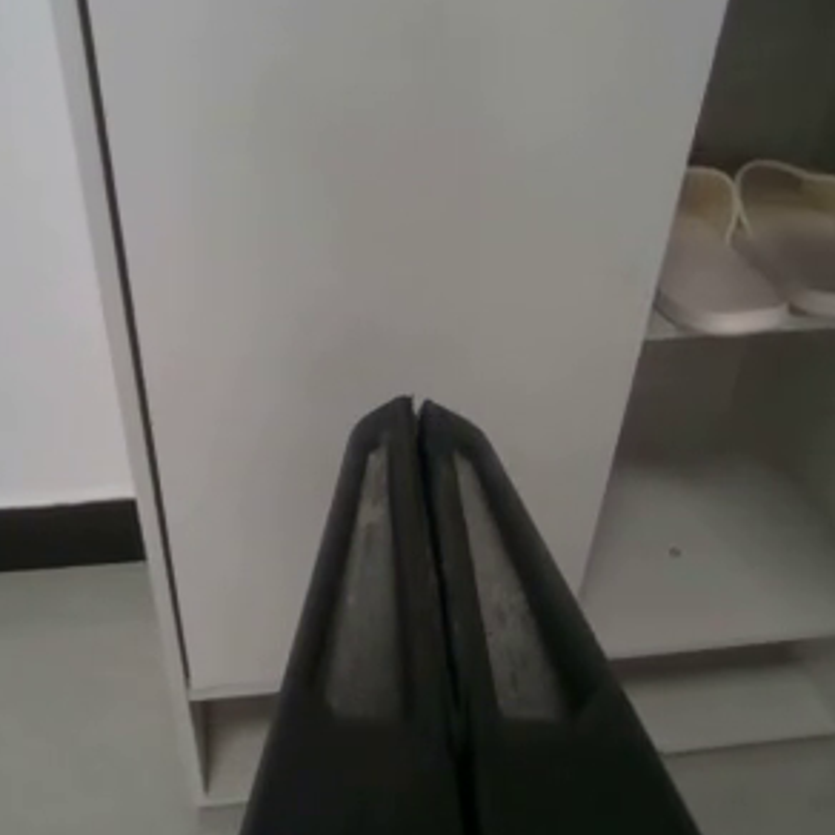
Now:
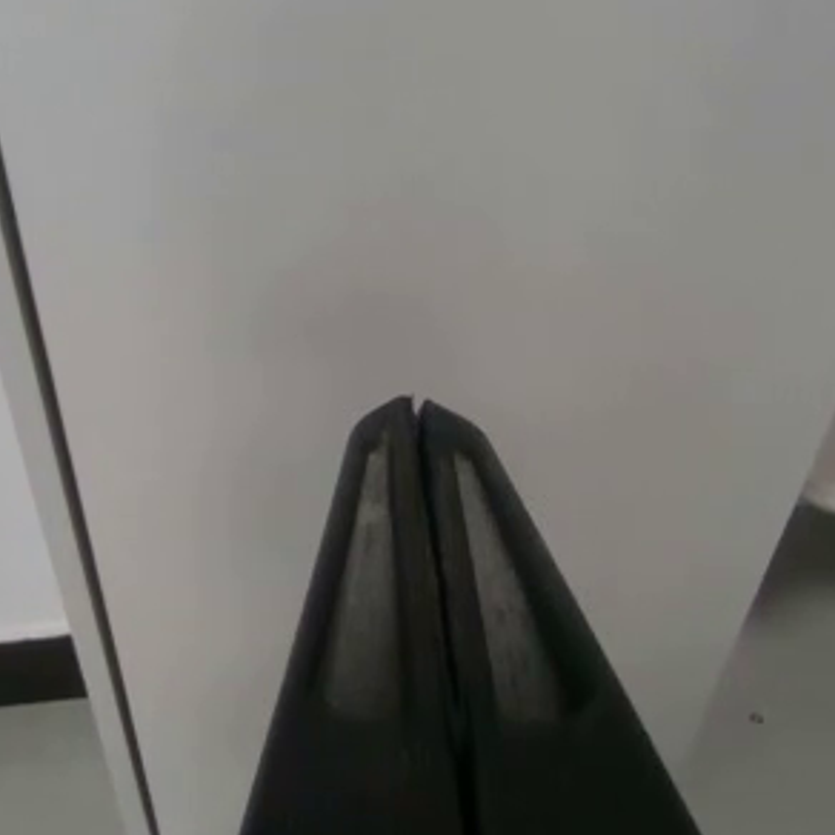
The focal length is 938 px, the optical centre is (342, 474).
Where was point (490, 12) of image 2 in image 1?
out of view
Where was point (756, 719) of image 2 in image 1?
[672, 553]
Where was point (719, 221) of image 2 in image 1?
[568, 59]
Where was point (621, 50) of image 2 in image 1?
out of view
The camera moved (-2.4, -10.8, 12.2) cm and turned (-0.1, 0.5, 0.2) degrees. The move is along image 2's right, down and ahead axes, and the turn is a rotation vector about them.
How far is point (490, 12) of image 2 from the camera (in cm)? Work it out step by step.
Match in image 1: out of view, so can't triangulate
Depth by eye ≈ 24.8 cm
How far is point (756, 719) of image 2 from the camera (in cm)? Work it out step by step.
Match in image 1: (672, 553)
Lens distortion: small
Without the rotation = (672, 553) rotated by (0.1, -0.5, -0.2) degrees = (663, 550)
Disparity in y = 550 - 719 = -169 px
Pixels from centre = 550 - 474 = 76 px
Depth = (focal length * move down - pixels from centre * move ahead) / disparity = (938 * (-10.8) - 76 * 12.2) / (-169) = (-10130.4 - 927.2) / (-169) = -11057.6 / (-169) = 65.4 cm
